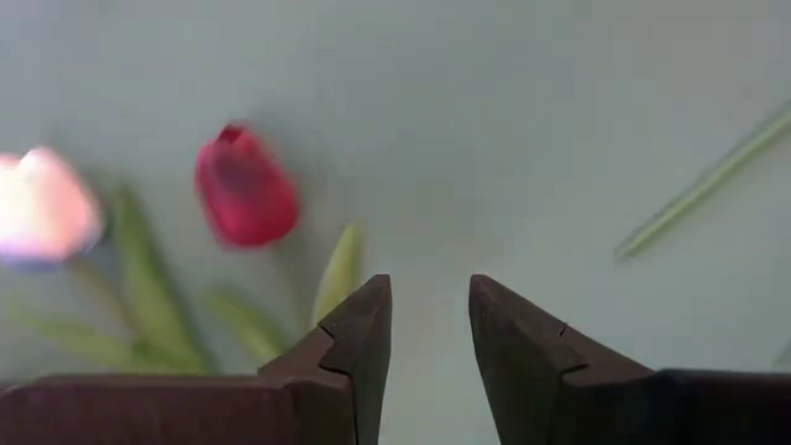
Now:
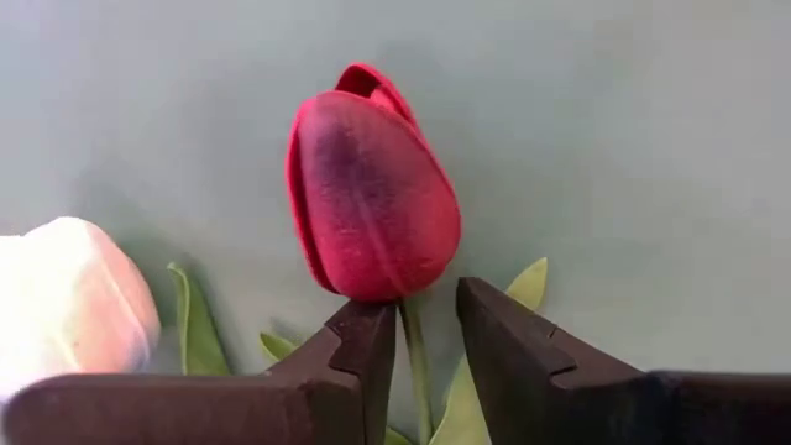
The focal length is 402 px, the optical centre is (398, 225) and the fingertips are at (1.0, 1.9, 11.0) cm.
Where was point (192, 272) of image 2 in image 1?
[125, 190]
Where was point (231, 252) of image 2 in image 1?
[151, 174]
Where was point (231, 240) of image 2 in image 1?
[150, 166]
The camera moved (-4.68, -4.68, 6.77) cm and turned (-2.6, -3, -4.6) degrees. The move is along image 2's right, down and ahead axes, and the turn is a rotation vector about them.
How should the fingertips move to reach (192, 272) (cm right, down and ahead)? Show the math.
Same point in image 1: (125, 190)
Lens distortion: small
Without the rotation = (125, 190) rotated by (2.6, 3, 4.6) degrees = (157, 153)
Shift in y = 153 - 272 = -119 px
Pixels from centre = 153 - 225 = -72 px
Depth = (focal length × move down - pixels from centre × move ahead) / shift = (402 × (-4.68) - (-72) × 6.77) / (-119) = (-1881.36 - (-487.44)) / (-119) = -1393.92 / (-119) = 11.7 cm
Right of the camera = (x - centre x) × depth / focal length = (192 - 398) × 11.7 / 402 = -6.0 cm
Down from the camera = (y - centre y) × depth / focal length = (272 - 225) × 11.7 / 402 = 1.4 cm
Offset = (right, down, depth) - fingertips = (-6.0, 1.4, 11.7) - (1.0, 1.9, 11.0) = (-7.0, -0.5, 0.7) cm
Would closing now pinch that exact spot? no
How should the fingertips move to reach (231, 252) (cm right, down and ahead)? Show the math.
Same point in image 1: (151, 174)
Lens distortion: small
Without the rotation = (151, 174) rotated by (2.6, 3, 4.6) degrees = (183, 139)
Shift in y = 139 - 252 = -113 px
Pixels from centre = 139 - 225 = -86 px
Depth = (focal length × move down - pixels from centre × move ahead) / shift = (402 × (-4.68) - (-86) × 6.77) / (-113) = (-1881.36 - (-582.22)) / (-113) = -1299.14 / (-113) = 11.5 cm
Right of the camera = (x - centre x) × depth / focal length = (231 - 398) × 11.5 / 402 = -4.8 cm
Down from the camera = (y - centre y) × depth / focal length = (252 - 225) × 11.5 / 402 = 0.8 cm
Offset = (right, down, depth) - fingertips = (-4.8, 0.8, 11.5) - (1.0, 1.9, 11.0) = (-5.8, -1.1, 0.5) cm
Would closing now pinch that exact spot? no
